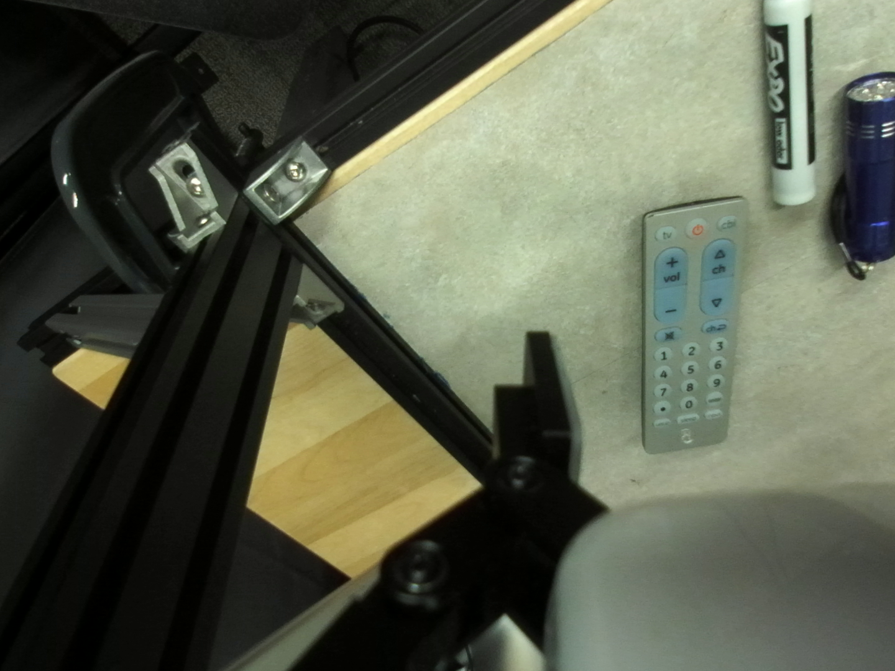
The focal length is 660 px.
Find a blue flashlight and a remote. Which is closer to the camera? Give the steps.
Blue flashlight: at (879, 94), depth: about 27.7 cm
Remote: at (697, 229), depth: about 30.7 cm
Depths: 27.7 < 30.7
Answer: blue flashlight
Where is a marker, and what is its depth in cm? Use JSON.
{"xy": [797, 140], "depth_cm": 28.7}
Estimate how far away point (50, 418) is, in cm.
62.6
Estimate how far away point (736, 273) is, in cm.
32.0
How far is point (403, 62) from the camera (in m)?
0.27
